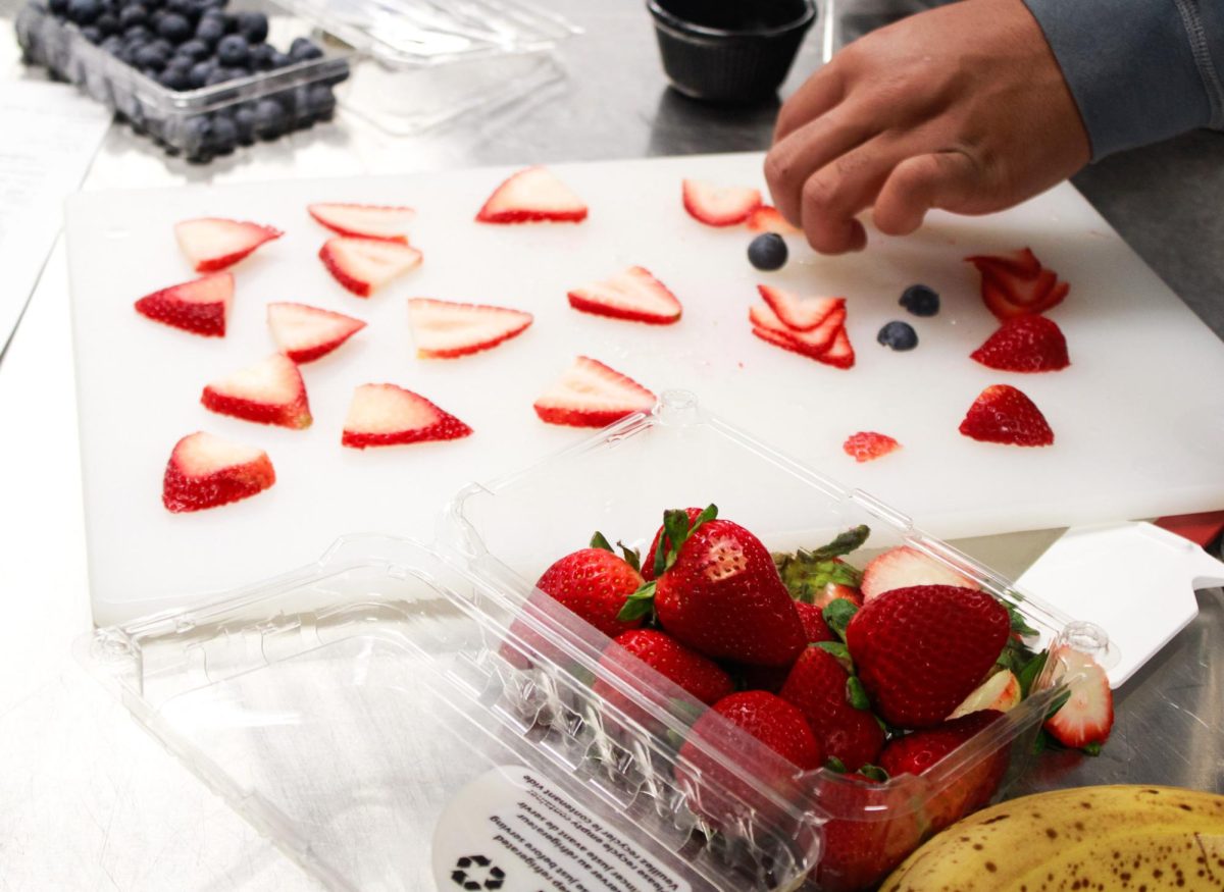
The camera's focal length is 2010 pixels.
- camera-to-red strawberry at <925, 649> distance: 0.480 m
- which nearer the strawberry slice with white center at <396, 419> or the point at <939, 292>: the strawberry slice with white center at <396, 419>
- which nearer the point at <718, 187> or the point at <95, 335>: the point at <95, 335>
- camera depth of the point at <608, 345>: 0.692 m
- point-to-point distance the strawberry slice with white center at <396, 419>–the point at <95, 335>: 0.118 m
